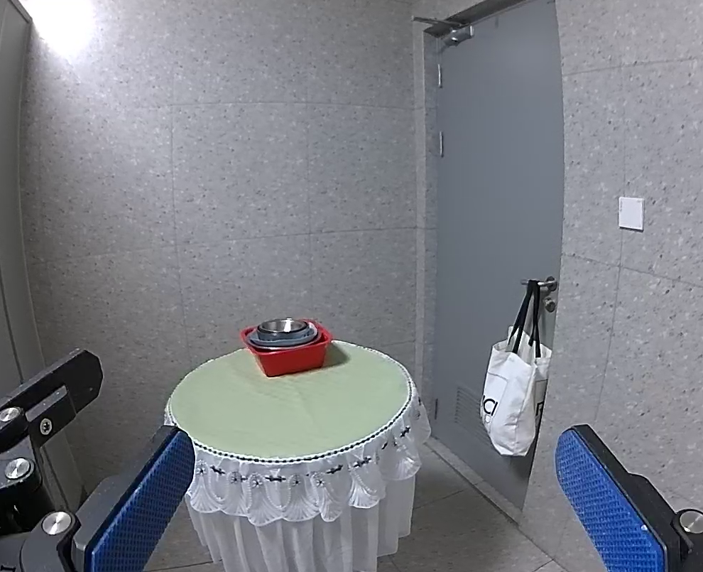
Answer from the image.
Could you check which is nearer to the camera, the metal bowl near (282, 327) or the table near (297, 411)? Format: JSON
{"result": "table"}
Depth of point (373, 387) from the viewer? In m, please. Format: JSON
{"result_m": 1.02}
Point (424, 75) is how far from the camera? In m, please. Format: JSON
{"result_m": 1.89}
